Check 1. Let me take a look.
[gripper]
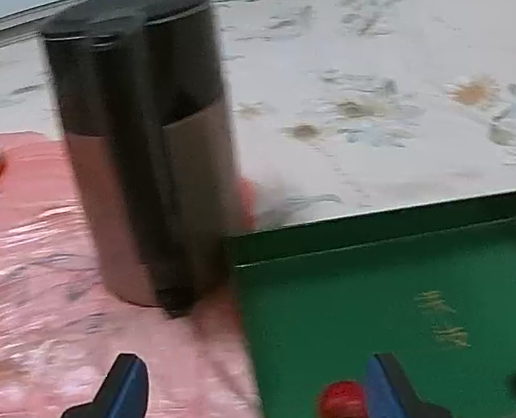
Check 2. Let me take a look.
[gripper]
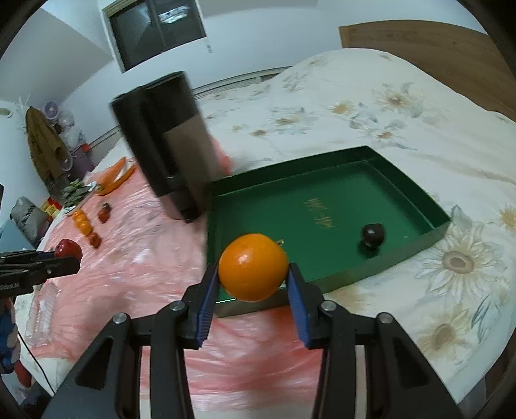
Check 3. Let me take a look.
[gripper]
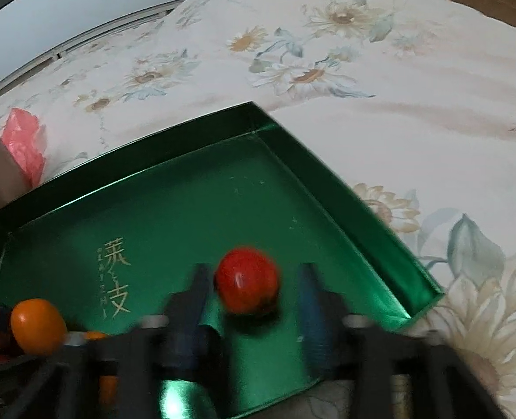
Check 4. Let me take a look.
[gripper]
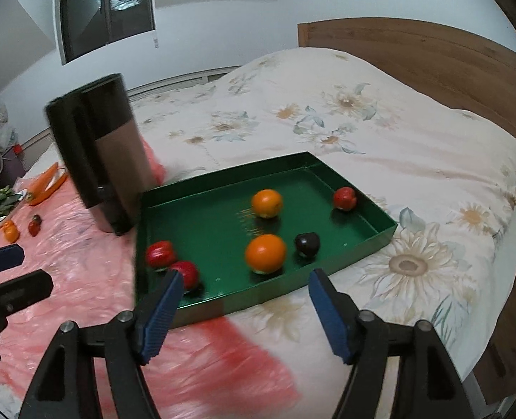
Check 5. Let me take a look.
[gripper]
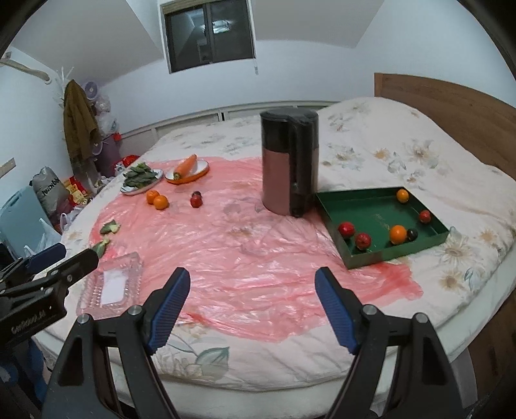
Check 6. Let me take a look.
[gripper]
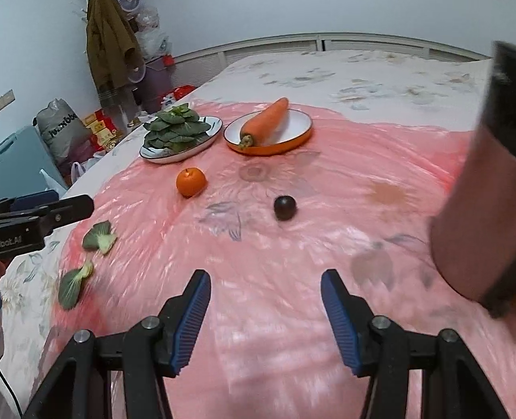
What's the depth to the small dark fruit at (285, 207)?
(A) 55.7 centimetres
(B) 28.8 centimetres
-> (B) 28.8 centimetres
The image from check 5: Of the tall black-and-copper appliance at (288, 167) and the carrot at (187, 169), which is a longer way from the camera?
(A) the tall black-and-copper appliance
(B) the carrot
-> (B) the carrot
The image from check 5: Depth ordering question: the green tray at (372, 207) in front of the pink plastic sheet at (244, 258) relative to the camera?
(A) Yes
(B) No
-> (B) No
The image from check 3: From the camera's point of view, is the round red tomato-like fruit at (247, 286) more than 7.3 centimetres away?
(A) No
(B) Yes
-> (B) Yes
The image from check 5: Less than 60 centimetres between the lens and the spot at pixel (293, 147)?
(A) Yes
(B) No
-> (A) Yes
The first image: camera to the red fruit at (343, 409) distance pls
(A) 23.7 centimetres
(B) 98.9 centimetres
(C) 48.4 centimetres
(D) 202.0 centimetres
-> (A) 23.7 centimetres
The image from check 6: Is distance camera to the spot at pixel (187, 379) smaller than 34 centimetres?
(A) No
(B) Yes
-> (B) Yes
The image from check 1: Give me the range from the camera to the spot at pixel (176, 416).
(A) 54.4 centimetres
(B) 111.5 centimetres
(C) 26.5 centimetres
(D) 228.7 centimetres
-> (C) 26.5 centimetres
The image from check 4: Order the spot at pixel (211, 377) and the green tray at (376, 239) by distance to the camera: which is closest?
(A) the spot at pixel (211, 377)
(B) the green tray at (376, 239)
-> (A) the spot at pixel (211, 377)
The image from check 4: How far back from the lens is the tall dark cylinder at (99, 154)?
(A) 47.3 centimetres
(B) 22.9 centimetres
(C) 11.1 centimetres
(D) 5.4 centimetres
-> (B) 22.9 centimetres
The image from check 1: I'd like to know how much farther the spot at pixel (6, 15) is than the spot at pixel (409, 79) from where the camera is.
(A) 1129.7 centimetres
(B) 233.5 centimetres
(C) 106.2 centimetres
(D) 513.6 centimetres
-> (C) 106.2 centimetres
